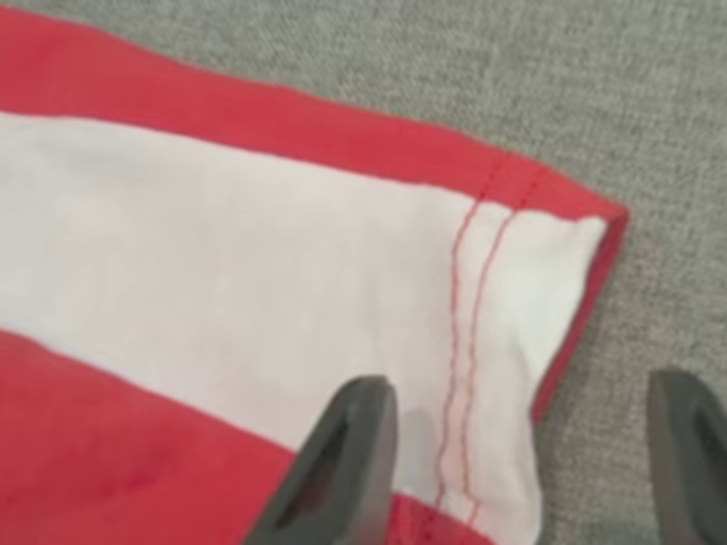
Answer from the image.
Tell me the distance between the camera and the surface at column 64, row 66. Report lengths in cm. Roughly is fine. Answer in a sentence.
The surface at column 64, row 66 is at a depth of 15 centimetres.
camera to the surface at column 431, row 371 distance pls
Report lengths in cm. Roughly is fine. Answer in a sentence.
The camera is separated from the surface at column 431, row 371 by 12 centimetres.
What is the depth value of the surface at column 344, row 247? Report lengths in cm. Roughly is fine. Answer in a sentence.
The surface at column 344, row 247 appears at a camera distance of 13 centimetres.
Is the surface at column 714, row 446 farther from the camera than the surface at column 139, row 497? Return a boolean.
False
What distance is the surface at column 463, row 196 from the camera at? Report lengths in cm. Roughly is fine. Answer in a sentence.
The estimated depth of the surface at column 463, row 196 from the camera is 13 centimetres.
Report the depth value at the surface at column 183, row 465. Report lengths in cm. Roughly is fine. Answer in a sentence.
The surface at column 183, row 465 sits 13 centimetres from the camera.
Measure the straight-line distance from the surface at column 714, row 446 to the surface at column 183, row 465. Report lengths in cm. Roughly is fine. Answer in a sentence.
From the surface at column 714, row 446 to the surface at column 183, row 465 it is 7 centimetres.
